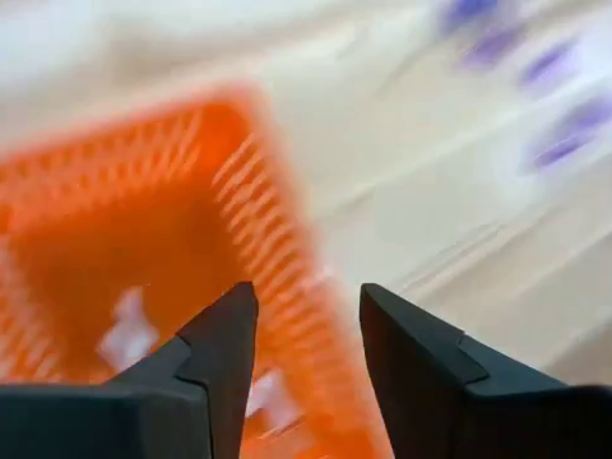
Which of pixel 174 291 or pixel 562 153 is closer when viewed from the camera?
pixel 174 291

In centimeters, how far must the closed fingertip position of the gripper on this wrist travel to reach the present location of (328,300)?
9.2

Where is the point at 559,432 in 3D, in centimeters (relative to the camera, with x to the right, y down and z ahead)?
(2.6, 2.1, 4.4)

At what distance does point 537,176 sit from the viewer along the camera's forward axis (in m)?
0.255

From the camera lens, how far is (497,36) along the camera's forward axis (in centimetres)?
25.7

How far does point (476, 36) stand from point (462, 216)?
0.110 metres

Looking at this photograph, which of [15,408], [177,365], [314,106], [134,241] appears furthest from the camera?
[314,106]

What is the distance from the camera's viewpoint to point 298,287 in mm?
196

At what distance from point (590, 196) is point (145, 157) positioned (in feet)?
0.863

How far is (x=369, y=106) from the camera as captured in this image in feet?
0.728

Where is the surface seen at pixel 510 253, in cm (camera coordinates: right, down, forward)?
(11.5, 1.3, 24.2)

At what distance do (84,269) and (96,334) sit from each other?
2.7 centimetres

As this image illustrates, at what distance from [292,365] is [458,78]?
18.4 centimetres

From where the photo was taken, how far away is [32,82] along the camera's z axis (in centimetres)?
16.7

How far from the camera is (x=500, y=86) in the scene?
25.4cm

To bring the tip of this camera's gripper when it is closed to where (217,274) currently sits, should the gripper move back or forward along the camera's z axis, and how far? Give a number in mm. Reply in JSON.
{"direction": "forward", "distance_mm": 74}

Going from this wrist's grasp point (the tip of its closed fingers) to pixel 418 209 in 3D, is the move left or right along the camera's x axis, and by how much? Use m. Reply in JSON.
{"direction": "right", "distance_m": 0.058}

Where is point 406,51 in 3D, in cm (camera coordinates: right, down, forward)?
(5.5, -9.9, 23.4)

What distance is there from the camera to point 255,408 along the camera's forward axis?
18.3 centimetres

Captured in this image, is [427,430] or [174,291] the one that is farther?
[174,291]

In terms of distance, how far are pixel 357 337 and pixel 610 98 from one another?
9.25 inches

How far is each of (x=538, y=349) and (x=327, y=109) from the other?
0.587ft

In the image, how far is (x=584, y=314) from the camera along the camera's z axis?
255 mm

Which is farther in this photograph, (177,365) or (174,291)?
(174,291)

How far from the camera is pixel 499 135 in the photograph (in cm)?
24.9

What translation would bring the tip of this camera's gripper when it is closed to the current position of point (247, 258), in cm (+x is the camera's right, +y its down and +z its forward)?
(-2.9, -0.7, 7.9)

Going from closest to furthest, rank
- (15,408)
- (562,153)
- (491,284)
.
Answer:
(15,408) < (491,284) < (562,153)
